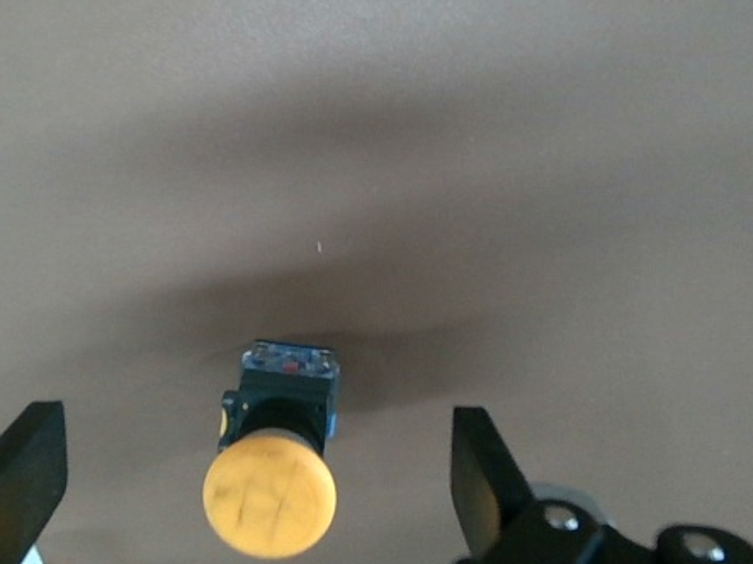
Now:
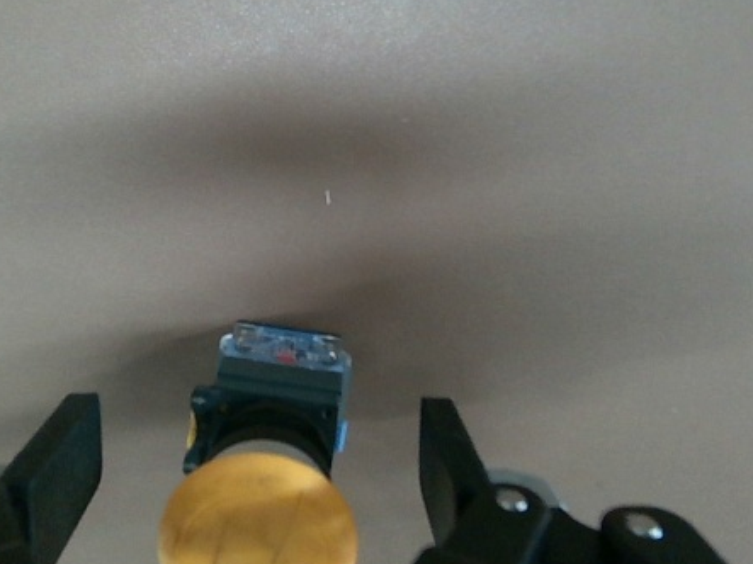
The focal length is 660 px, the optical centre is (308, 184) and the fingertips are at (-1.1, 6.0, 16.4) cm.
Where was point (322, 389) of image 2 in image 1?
[316, 391]
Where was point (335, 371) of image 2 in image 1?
[327, 377]
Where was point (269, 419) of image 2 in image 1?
[277, 413]
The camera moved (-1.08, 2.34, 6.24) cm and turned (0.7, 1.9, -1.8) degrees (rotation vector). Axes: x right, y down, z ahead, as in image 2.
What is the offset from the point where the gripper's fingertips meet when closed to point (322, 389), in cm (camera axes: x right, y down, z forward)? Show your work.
Match in image 1: (316, 391)
Lens distortion: small
With the camera's turn undone = (316, 391) rotated by (-0.7, -1.9, 1.8) degrees = (287, 400)
Parallax in x = 287 - 322 = -35 px
Pixels from centre = 287 - 308 = -21 px
Depth = (focal length · move right - pixels from centre · move ahead) / parallax = (660 · (-1.08) - (-21) · 6.24) / (-35) = (-712.8 - (-131.04)) / (-35) = -581.76 / (-35) = 16.6 cm
Right of the camera = (x - centre x) · depth / focal length = (322 - 308) · 16.6 / 660 = 0.4 cm
Down from the camera = (y - centre y) · depth / focal length = (389 - 184) · 16.6 / 660 = 5.2 cm
Offset = (right, down, depth) - fingertips = (0.4, 5.2, 16.6) - (-1.1, 6.0, 16.4) = (1.5, -0.8, 0.2) cm
Is that point where the fingertips would close? yes
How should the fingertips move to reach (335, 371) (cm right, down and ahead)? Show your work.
Match in image 1: (327, 377)
Lens distortion: small
With the camera's turn undone = (327, 377) rotated by (-0.7, -1.9, 1.8) degrees = (299, 386)
Parallax in x = 299 - 335 = -36 px
Pixels from centre = 299 - 308 = -9 px
Depth = (focal length · move right - pixels from centre · move ahead) / parallax = (660 · (-1.08) - (-9) · 6.24) / (-36) = (-712.8 - (-56.16)) / (-36) = -656.64 / (-36) = 18.2 cm
Right of the camera = (x - centre x) · depth / focal length = (335 - 308) · 18.2 / 660 = 0.7 cm
Down from the camera = (y - centre y) · depth / focal length = (371 - 184) · 18.2 / 660 = 5.2 cm
Offset = (right, down, depth) - fingertips = (0.7, 5.2, 18.2) - (-1.1, 6.0, 16.4) = (1.8, -0.8, 1.8) cm
Is that point where the fingertips would close? no
